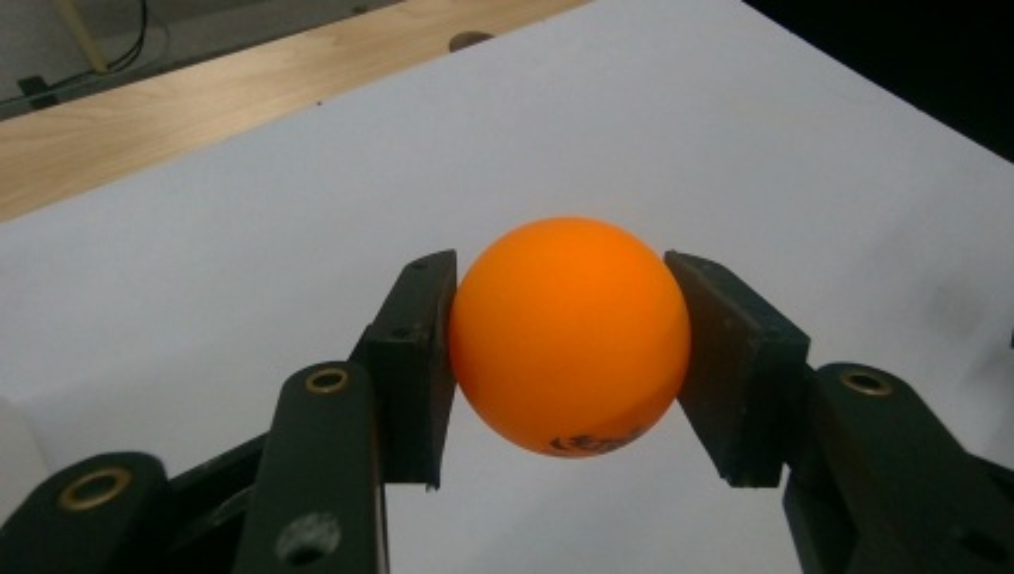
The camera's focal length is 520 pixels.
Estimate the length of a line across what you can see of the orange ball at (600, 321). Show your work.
Physical size: about 4.0 cm
Opposite edges: (465, 389), (675, 284)
Apparent size = sqrt((675 - 465)^2 + (389 - 284)^2) = 235 px
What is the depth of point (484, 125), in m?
0.338
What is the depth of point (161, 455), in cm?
20.6
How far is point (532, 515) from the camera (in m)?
0.213
